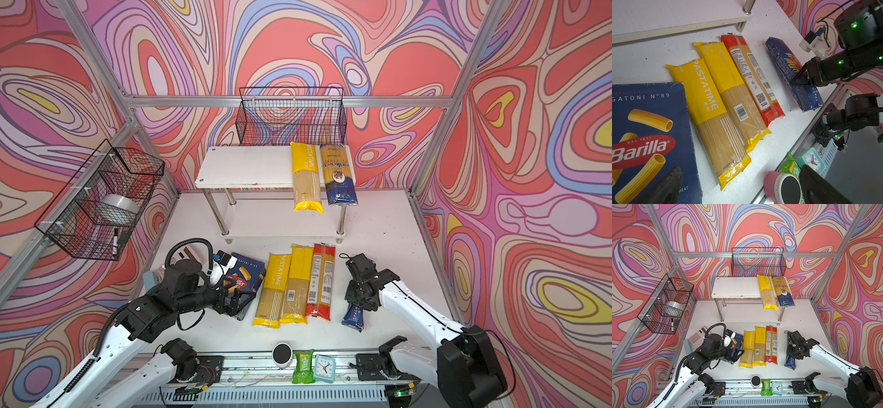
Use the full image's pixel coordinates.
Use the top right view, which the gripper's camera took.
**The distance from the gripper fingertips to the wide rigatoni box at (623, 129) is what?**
181 mm.

